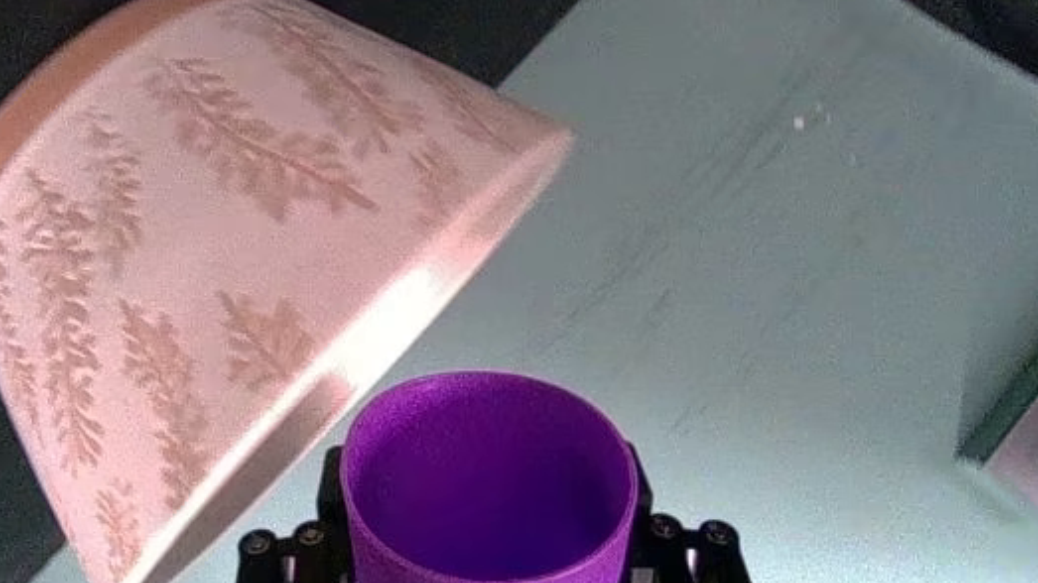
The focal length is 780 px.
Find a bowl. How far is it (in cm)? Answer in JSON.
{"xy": [187, 234], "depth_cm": 11.9}
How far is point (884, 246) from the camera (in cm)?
74.0
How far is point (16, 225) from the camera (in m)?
0.132
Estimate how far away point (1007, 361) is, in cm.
71.6
